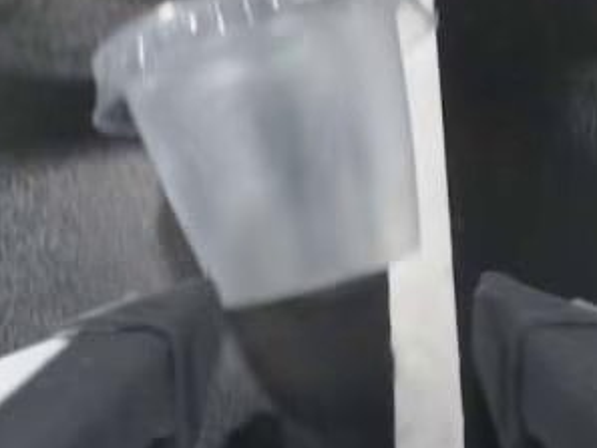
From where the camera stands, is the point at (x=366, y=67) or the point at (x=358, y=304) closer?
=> the point at (x=366, y=67)
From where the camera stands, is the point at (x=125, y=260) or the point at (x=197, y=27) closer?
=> the point at (x=197, y=27)
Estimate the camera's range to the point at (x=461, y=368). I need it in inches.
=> 6.9 in
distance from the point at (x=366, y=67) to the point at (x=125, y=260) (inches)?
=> 2.2 in
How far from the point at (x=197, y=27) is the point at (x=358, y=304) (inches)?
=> 2.1 in
